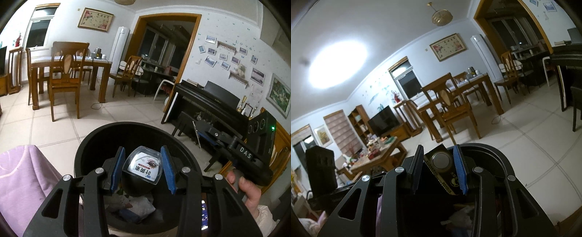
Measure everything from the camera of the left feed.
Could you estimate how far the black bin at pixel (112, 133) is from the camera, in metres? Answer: 0.27
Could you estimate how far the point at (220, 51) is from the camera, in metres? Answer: 1.26
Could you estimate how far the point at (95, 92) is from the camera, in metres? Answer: 2.26
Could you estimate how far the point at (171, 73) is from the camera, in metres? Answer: 3.85
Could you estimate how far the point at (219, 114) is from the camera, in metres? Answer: 1.11
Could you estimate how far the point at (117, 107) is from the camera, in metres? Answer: 1.98
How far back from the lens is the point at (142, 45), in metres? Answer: 3.33
